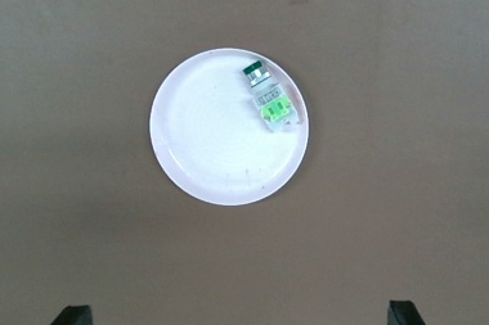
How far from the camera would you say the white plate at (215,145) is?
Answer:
Along the camera's viewing axis, the white plate at (215,145) is 59.8 cm out.
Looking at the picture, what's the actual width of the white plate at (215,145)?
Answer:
The span of the white plate at (215,145) from edge to edge is 18.4 cm.
